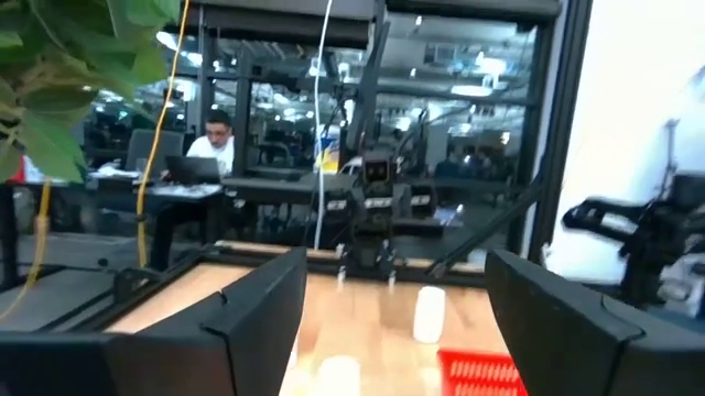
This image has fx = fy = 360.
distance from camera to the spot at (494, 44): 12 feet
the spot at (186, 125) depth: 12 feet
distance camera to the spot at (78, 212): 12 feet
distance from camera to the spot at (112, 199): 7 feet
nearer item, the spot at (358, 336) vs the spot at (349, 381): the spot at (349, 381)
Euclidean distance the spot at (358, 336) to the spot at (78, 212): 13 feet
